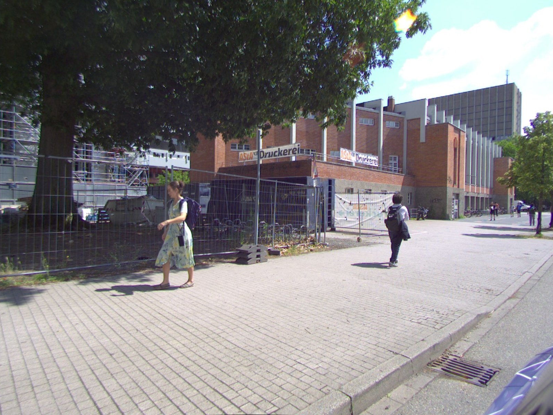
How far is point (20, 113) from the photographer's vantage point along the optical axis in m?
15.5

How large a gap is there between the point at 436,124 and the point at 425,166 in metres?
3.96

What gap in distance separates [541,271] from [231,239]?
8272 millimetres

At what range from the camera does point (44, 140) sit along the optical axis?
11.7 m

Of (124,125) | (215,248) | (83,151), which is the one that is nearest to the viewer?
(215,248)

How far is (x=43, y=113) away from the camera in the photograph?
10.4 m

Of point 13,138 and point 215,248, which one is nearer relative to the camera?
point 215,248

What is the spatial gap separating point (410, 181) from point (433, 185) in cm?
237

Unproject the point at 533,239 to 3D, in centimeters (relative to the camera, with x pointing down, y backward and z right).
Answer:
(135, -1577, 1110)

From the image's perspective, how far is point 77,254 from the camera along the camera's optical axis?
801 centimetres

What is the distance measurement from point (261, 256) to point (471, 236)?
502 inches

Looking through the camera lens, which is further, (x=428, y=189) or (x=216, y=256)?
(x=428, y=189)

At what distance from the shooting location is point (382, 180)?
97.6 ft

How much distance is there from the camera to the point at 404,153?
36.2 meters

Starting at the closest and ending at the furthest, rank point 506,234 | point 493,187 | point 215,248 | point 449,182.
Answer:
point 215,248
point 506,234
point 449,182
point 493,187

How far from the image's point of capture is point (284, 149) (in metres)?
24.0

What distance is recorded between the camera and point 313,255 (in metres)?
9.44

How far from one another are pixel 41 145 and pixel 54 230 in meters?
3.10

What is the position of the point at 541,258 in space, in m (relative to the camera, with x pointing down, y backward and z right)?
(1.40, -10.36, 7.51)

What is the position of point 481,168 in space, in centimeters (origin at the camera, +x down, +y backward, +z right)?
(-553, -5284, 3012)

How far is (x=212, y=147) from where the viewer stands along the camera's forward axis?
28008 millimetres

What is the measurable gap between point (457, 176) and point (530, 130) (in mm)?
18389
